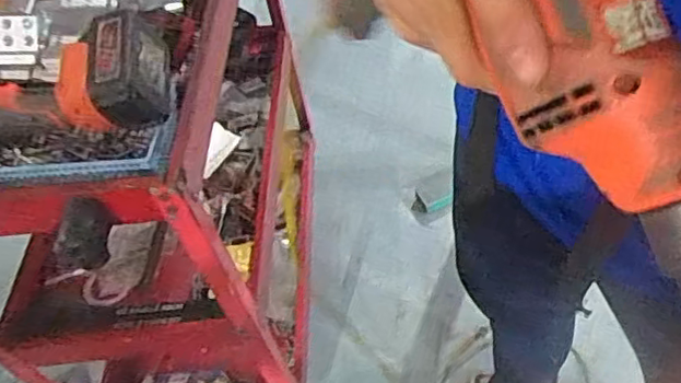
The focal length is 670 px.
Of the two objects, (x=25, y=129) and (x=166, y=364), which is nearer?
(x=25, y=129)

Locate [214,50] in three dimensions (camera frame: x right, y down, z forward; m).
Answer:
(-0.147, -0.172, 0.864)

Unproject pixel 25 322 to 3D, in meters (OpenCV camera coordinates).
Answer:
(-0.431, 0.184, 1.051)

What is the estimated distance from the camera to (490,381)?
114.8 centimetres

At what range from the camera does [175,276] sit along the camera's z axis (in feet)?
3.516

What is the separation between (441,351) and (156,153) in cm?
72.2

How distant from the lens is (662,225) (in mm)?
238

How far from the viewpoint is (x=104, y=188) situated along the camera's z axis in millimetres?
731

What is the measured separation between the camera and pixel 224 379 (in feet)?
4.088

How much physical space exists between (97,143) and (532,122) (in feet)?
2.175

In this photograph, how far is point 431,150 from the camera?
1611mm

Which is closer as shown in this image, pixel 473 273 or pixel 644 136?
pixel 644 136

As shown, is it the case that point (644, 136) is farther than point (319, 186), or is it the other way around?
point (319, 186)

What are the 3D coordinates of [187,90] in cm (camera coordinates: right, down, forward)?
(-16.7, -11.5, 80.6)

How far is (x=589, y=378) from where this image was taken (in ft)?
3.781

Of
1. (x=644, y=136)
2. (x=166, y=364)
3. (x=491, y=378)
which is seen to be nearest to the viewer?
(x=644, y=136)

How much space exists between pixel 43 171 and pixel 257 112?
52.0 centimetres

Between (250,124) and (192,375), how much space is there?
1.510 feet

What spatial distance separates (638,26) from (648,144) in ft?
0.152

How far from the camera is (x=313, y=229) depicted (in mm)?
1442

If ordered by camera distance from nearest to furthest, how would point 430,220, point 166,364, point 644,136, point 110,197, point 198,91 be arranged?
point 644,136 < point 110,197 < point 198,91 < point 166,364 < point 430,220

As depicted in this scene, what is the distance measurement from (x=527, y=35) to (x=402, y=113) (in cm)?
143.9

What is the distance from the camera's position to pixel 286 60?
1333 millimetres
